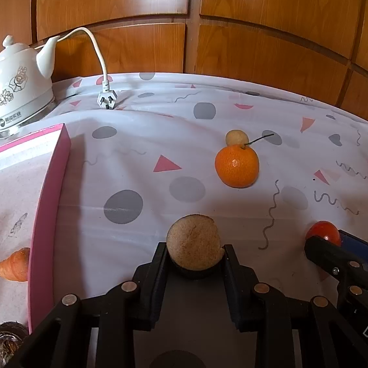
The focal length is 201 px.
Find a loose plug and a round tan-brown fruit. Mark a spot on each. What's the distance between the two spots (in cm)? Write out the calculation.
Loose plug: at (106, 100), depth: about 26.9 cm
Round tan-brown fruit: at (194, 241), depth: about 10.6 cm
Difference in the image plane: about 22.4 cm
Depth difference = 26.9 - 10.6 = 16.3 cm
Distance = sqrt(difference in the image plane^2 + depth difference^2) = sqrt(22.4^2 + 16.3^2) = 27.7 cm
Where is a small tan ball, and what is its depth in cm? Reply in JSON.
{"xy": [237, 137], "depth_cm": 20.9}
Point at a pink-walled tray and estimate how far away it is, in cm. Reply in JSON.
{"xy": [50, 197], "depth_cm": 11.6}
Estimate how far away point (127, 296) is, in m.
0.070
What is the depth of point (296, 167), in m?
0.212
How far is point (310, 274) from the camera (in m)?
0.119
